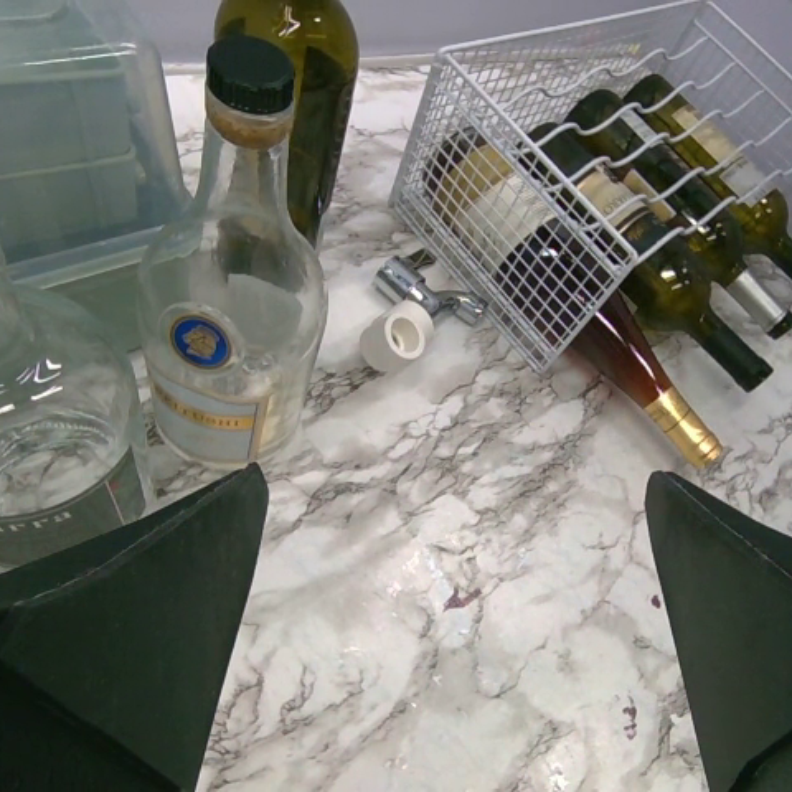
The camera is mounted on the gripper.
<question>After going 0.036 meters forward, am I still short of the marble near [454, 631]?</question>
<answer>yes</answer>
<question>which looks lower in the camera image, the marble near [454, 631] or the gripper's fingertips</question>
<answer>the marble near [454, 631]</answer>
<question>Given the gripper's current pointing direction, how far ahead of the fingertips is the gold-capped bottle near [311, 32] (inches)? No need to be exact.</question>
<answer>10 inches</answer>
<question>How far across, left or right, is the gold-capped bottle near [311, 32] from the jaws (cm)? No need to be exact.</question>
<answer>left: 8 centimeters</answer>
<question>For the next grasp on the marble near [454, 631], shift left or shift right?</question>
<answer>left</answer>
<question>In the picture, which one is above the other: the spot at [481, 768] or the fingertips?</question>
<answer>the fingertips</answer>
